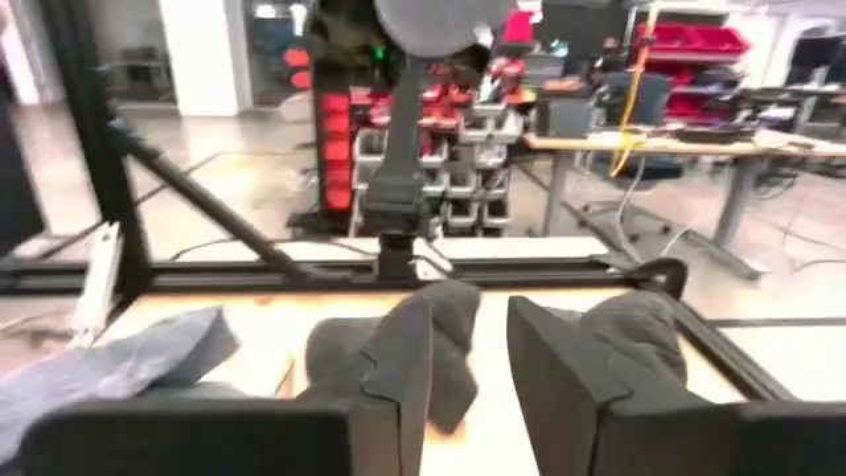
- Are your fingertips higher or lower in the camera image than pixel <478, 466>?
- higher
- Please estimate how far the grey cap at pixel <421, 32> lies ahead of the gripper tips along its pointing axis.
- about 21.7 cm
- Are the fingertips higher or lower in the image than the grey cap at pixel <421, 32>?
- lower
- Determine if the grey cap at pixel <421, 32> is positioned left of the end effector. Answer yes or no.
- yes
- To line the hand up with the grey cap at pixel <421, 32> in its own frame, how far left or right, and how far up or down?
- left by 1.5 cm, up by 8.7 cm
